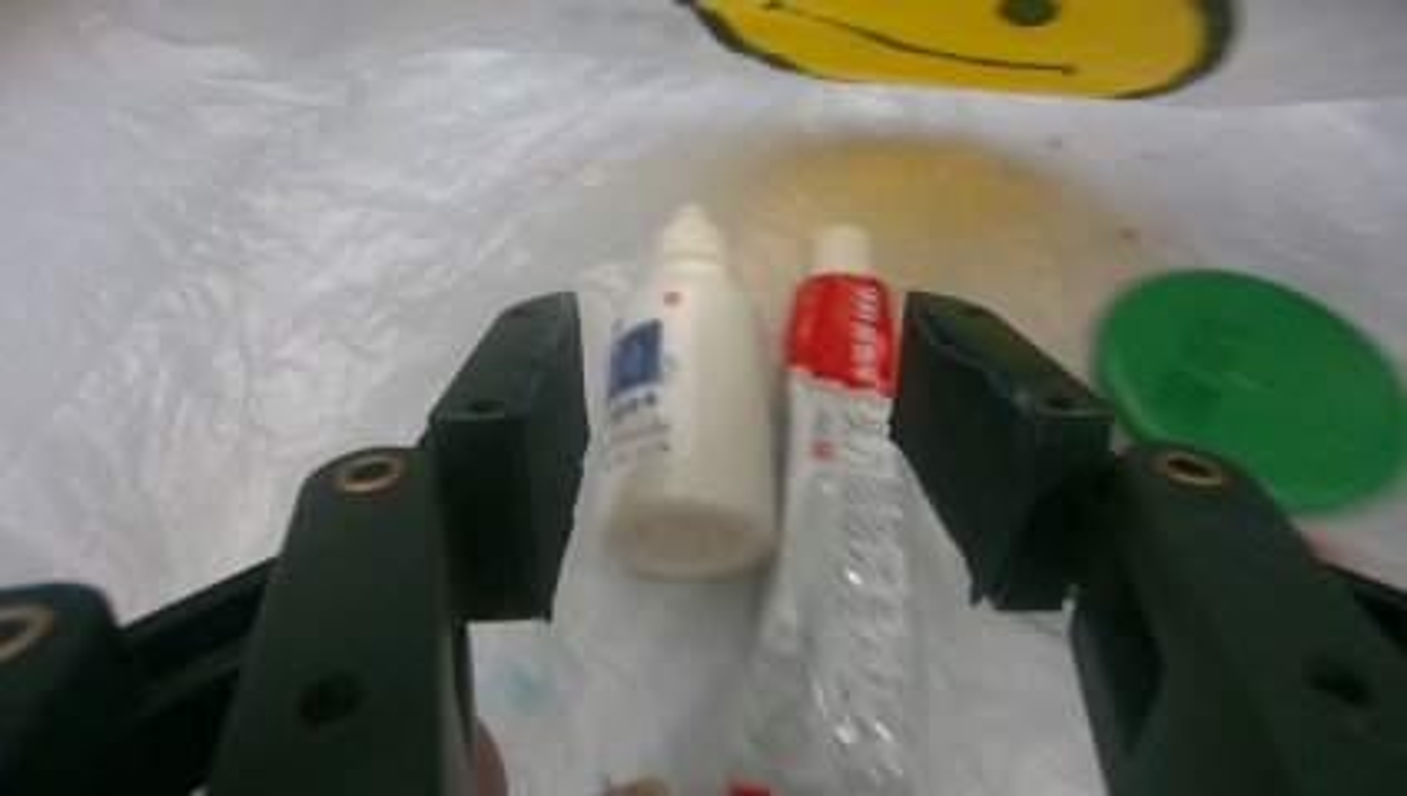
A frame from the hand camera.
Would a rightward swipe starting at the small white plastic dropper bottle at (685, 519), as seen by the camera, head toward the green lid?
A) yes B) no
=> A) yes
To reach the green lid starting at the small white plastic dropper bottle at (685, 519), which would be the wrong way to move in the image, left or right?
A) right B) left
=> B) left
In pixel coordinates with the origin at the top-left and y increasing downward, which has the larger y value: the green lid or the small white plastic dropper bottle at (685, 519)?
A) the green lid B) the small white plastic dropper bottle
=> B) the small white plastic dropper bottle
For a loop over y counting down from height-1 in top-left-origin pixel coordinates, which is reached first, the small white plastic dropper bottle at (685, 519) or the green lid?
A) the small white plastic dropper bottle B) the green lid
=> A) the small white plastic dropper bottle
